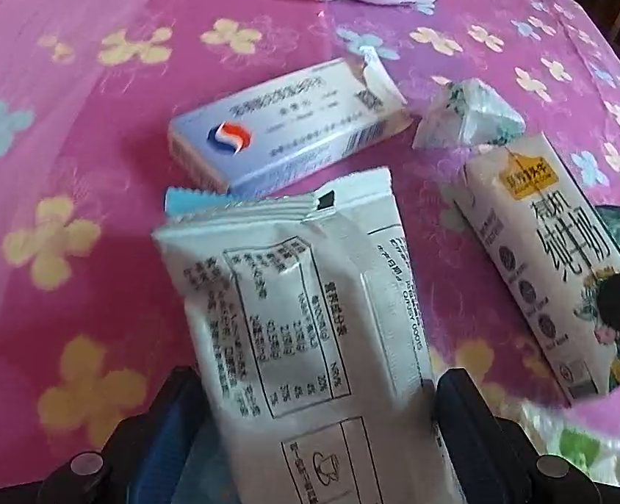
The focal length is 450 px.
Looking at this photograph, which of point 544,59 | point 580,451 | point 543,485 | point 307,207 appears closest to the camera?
point 543,485

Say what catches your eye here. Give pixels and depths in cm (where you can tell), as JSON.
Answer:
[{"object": "white snack pouch", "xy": [311, 318], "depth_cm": 10.6}, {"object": "light blue wrapper", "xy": [193, 199]}]

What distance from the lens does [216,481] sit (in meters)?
0.110

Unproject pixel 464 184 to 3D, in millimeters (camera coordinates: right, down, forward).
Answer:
(70, -31, 197)

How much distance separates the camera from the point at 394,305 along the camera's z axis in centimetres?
11.3

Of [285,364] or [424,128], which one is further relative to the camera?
[424,128]

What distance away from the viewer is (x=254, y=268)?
0.104m

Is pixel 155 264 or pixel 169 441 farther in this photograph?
pixel 155 264

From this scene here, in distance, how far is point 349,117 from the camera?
0.207 m

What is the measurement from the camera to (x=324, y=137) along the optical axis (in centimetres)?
19.5

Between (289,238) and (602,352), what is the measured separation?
0.132 metres

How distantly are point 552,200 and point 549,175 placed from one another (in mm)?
13

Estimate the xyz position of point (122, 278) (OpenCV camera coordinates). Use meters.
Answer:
(-0.069, 0.009, 0.157)

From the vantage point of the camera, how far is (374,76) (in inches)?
8.90

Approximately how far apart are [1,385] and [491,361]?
0.622 ft

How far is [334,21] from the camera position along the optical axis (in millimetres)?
296

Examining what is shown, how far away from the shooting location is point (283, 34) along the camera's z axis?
27.0 cm
